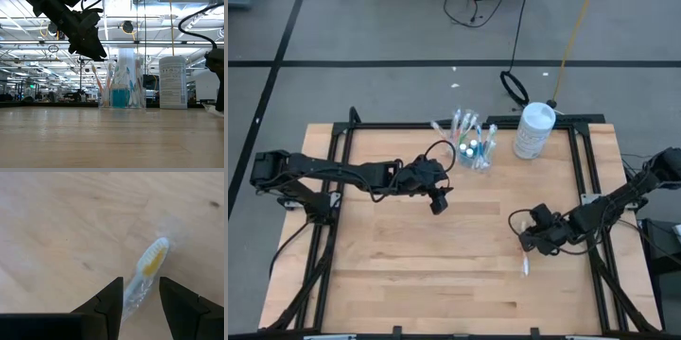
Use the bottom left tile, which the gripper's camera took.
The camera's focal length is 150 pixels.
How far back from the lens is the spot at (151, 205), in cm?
12.5 cm.

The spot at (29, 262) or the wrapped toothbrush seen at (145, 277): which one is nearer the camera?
The wrapped toothbrush seen at (145, 277).

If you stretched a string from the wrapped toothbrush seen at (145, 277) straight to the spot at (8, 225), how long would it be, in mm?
190 mm.

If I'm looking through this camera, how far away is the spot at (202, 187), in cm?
10.8 cm.

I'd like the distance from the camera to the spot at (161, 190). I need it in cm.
12.2 cm.

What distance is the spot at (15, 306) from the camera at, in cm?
18.7 cm.

